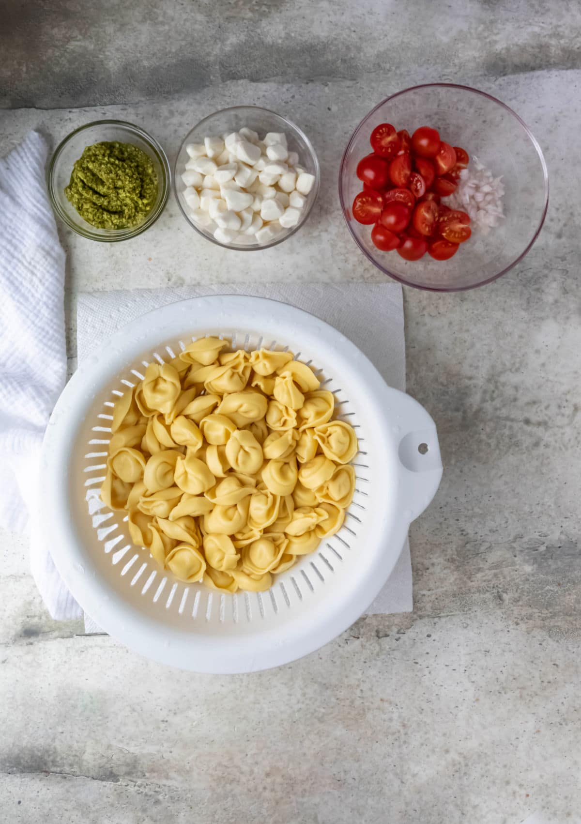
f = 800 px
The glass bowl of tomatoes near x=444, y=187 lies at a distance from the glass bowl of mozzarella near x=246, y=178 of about 16.1 cm.
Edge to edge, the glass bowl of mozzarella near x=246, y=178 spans 11.9 cm.
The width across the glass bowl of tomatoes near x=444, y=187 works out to 17.3 cm.
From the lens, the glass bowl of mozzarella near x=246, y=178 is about 64.6 cm away.
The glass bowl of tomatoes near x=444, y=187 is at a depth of 65.2 cm.
